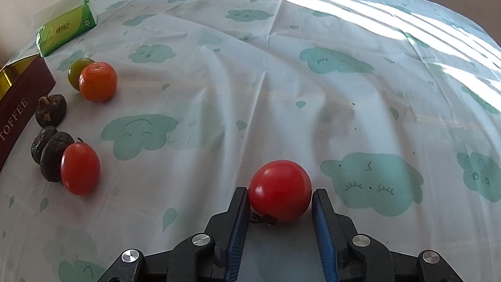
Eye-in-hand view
What gripper opening do I need for the red tomato @ (x=279, y=190) in cm? Reply in plain English.
Somewhere near 2.9 centimetres.

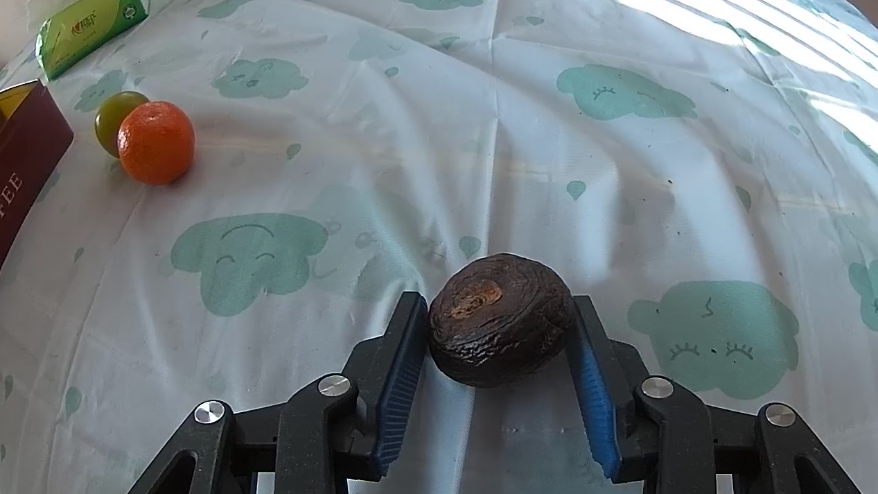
What gripper opening do I need for the brown fruit @ (x=505, y=311) in cm? Reply in plain English.
Somewhere near 3.9 centimetres.

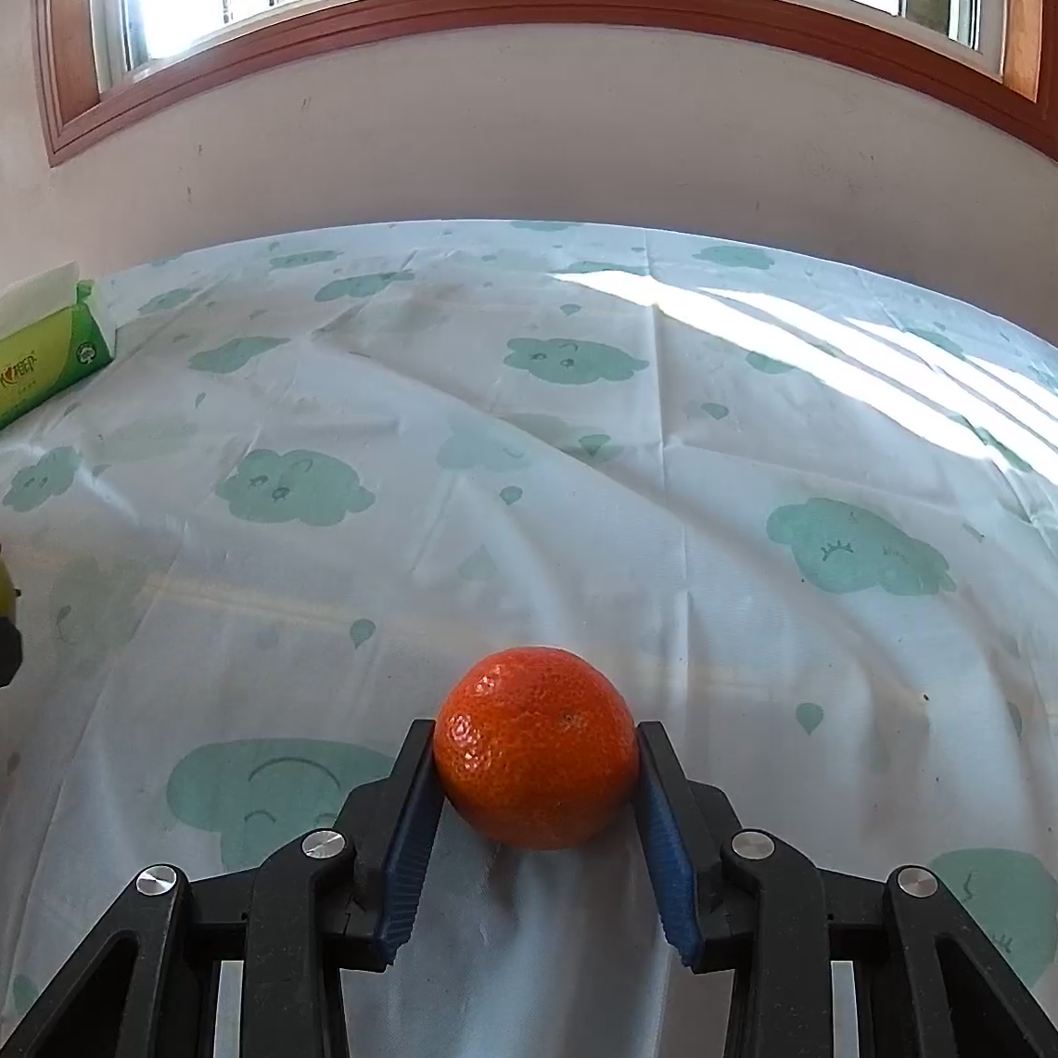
What gripper opening do I need for the orange @ (x=532, y=736) in cm? Reply in plain English.
Somewhere near 3.8 centimetres.

